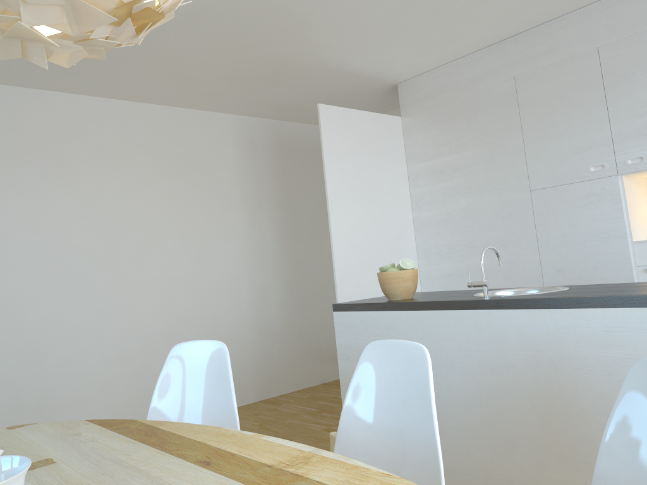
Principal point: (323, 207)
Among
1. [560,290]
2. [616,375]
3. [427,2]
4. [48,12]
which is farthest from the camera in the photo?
[427,2]

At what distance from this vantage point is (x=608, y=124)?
3612mm

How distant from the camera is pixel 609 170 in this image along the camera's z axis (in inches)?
142

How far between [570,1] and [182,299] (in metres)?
3.71

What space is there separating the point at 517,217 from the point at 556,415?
225cm

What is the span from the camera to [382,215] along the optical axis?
15.0ft

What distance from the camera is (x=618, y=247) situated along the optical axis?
141 inches

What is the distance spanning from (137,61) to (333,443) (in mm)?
2825

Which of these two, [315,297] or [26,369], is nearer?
[26,369]

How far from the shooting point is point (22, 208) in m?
4.07

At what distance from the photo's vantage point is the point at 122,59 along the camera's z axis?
12.7 ft

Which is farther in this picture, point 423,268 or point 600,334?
point 423,268

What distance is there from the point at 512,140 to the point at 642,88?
3.00ft

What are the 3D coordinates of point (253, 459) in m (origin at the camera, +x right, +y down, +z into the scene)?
(-0.16, 0.56, 1.25)

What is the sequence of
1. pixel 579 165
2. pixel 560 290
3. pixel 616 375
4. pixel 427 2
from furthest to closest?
pixel 579 165 > pixel 427 2 > pixel 560 290 > pixel 616 375

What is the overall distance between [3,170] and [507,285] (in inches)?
148

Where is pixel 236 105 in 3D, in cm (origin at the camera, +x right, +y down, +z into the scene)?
(-80, -93, 514)

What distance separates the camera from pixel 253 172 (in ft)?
17.9

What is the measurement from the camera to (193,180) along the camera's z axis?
16.5 ft

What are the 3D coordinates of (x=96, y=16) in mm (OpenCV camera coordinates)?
(-410, -344, 1009)

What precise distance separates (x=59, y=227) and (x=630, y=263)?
3985mm

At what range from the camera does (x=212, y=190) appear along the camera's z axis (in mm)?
5128

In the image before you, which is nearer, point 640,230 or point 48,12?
point 48,12
